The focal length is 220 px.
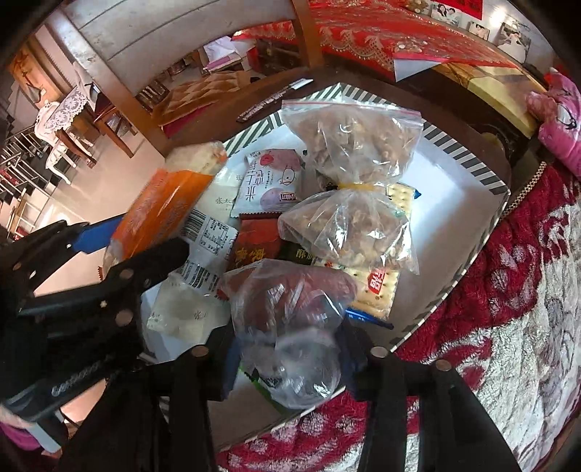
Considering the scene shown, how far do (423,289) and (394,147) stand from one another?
0.101m

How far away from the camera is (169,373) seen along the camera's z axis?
0.064 meters

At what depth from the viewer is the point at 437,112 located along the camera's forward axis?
20.8 cm

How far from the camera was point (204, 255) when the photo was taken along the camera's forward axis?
0.539ft

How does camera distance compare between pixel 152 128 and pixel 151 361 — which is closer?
pixel 151 361

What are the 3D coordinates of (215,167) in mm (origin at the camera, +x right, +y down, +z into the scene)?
(-41, -49, 119)

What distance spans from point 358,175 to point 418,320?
0.087 metres

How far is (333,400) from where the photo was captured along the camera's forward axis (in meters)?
0.147

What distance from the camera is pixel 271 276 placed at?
0.332 feet

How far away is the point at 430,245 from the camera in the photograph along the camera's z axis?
15.1 centimetres

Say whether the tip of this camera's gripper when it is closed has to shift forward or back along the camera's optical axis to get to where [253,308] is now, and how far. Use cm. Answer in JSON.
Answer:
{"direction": "back", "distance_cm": 3.4}

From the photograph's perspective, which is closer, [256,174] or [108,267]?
[108,267]

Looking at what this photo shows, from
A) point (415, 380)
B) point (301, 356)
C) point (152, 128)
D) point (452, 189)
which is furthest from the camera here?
point (152, 128)

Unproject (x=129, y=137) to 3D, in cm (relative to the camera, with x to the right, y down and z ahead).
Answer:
(-130.7, -94.1, 133.7)

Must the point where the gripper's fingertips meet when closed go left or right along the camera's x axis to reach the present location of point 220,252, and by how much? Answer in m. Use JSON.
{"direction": "left", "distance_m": 0.053}

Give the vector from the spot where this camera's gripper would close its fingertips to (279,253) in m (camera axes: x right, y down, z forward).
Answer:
(-0.006, -0.035, 0.019)

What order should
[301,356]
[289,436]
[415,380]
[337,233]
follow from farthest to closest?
[289,436], [337,233], [301,356], [415,380]

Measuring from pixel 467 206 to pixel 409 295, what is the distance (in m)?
0.107

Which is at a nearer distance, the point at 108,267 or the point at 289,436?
the point at 108,267

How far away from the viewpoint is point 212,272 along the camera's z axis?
0.166 metres

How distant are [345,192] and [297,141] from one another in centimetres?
14.2

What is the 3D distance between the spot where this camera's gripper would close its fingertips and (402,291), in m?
0.084

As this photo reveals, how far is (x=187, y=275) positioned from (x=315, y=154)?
12.6 cm

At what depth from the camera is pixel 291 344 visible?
8.6cm

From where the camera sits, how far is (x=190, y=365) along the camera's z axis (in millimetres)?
64

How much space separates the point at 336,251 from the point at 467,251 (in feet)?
0.382

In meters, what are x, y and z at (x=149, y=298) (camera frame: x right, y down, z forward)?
(-0.136, 0.047, 0.188)
